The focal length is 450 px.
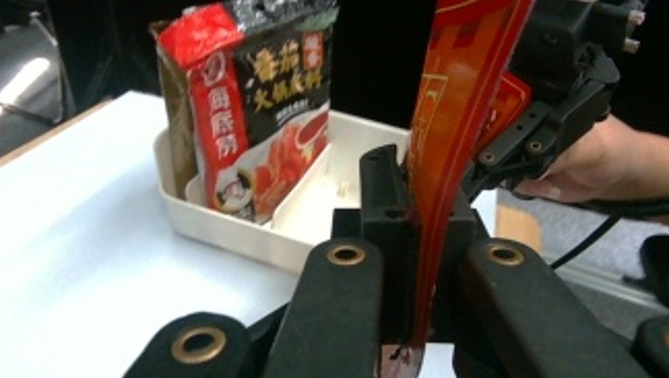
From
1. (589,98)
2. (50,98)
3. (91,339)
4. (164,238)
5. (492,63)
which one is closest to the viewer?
(492,63)

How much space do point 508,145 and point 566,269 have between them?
129.9 centimetres

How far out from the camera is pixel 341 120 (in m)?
0.444

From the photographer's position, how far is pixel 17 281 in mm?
365

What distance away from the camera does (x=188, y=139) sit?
0.380 meters

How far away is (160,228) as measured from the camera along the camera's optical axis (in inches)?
16.69

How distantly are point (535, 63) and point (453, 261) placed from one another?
7.39 inches

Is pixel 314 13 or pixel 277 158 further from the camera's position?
pixel 277 158

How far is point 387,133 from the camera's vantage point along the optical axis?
1.424ft

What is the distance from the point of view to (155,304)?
14.16 inches

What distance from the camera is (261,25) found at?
326 millimetres

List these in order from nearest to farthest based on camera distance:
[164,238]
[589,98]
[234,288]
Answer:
[589,98] → [234,288] → [164,238]

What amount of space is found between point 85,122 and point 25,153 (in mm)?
78

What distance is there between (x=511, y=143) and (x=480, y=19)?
0.486ft

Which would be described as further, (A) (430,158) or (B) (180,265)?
(B) (180,265)

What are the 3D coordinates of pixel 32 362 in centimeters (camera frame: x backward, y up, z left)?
(-31.5, -11.6, 20.3)

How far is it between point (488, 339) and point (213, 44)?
0.292 metres

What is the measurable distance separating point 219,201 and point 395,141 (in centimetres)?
17.3

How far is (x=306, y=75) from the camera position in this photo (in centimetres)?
39.0

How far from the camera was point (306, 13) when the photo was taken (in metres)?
0.352

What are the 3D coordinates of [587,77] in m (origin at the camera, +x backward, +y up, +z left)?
(-0.219, 0.057, -0.129)

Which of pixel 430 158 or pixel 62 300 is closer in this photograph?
pixel 430 158

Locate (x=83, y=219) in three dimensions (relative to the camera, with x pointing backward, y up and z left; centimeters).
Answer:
(-42.4, -2.8, 23.0)
